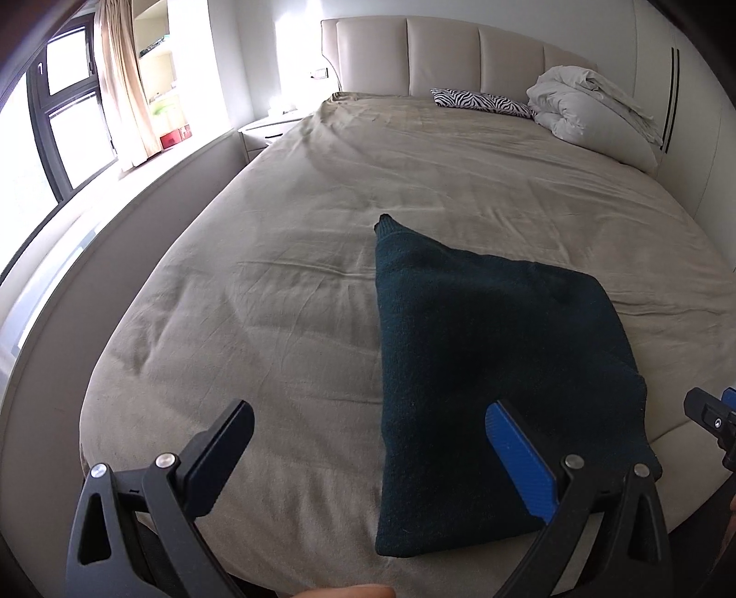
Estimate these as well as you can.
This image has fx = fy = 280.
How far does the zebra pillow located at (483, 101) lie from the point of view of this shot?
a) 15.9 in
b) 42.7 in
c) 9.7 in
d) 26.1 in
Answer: b
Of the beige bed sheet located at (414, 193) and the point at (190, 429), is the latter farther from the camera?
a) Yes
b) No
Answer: b
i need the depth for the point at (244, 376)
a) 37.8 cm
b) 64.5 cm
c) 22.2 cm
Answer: c
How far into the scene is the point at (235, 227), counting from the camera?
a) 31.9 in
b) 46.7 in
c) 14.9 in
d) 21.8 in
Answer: c
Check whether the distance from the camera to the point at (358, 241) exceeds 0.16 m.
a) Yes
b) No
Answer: a
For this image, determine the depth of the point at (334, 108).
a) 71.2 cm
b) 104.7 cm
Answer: b
